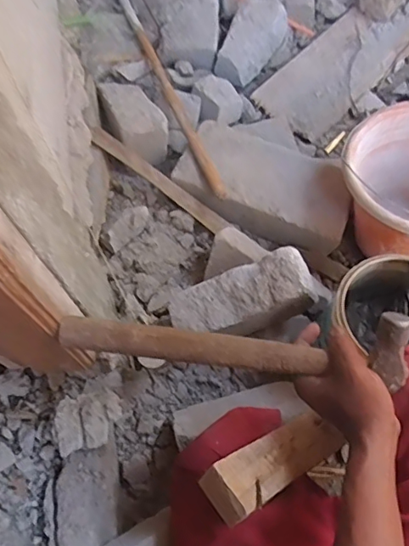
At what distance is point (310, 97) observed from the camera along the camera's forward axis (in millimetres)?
998

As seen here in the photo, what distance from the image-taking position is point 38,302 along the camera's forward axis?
18.03 inches

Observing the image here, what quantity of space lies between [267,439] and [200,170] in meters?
0.47

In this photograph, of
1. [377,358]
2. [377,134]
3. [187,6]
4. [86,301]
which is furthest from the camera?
[187,6]

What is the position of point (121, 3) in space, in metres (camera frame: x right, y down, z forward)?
(-0.155, -0.501, 1.063)

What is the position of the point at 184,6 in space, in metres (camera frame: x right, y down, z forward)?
(-0.035, -0.476, 1.014)

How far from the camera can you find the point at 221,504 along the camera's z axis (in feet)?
1.50

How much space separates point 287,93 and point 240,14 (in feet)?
0.52

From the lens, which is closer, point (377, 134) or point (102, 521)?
point (102, 521)

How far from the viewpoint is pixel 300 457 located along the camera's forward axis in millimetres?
536

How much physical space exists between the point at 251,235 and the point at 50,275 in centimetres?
45.5

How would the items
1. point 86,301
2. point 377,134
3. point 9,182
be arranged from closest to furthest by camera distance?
point 9,182 → point 86,301 → point 377,134

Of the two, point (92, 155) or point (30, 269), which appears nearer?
point (30, 269)

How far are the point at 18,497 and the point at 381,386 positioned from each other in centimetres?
51.5

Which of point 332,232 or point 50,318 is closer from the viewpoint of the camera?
point 50,318

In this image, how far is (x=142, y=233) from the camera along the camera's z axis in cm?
85.7

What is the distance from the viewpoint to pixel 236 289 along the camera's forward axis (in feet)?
2.31

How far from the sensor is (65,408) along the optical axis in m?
0.66

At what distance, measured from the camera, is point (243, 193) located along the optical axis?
84.4 centimetres

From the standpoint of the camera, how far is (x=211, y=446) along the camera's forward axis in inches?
21.57

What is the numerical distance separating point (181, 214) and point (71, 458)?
0.42 meters

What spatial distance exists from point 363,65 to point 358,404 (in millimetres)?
778

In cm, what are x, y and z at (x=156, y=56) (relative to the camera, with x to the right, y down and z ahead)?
(-8.6, -38.7, 100.7)
